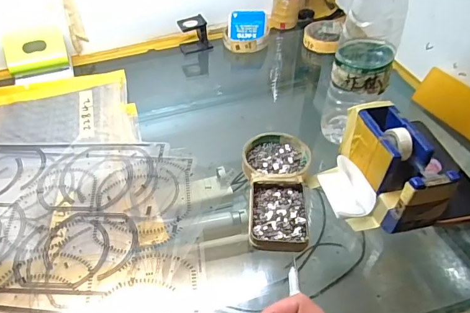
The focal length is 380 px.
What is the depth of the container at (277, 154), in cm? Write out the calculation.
Endpoints: (242, 157), (311, 157)
Actual span ≈ 8.6 cm
Span in the image = 311 - 242 = 69 px
Depth = focal length * actual span / span in the image = 380 * 8.6 / 69 = 47.4 cm
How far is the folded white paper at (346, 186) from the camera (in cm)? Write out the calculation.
Endpoints: (336, 158), (372, 211)
Actual span ≈ 7.1 cm
Span in the image = sqrt((372 - 336)^2 + (211 - 158)^2) = 64 px
Depth = focal length * actual span / span in the image = 380 * 7.1 / 64 = 42.2 cm
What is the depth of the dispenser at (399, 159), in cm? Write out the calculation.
Endpoints: (387, 101), (388, 233)
Actual span ≈ 14.1 cm
Span in the image = sqrt((388 - 387)^2 + (233 - 101)^2) = 132 px
Depth = focal length * actual span / span in the image = 380 * 14.1 / 132 = 40.6 cm
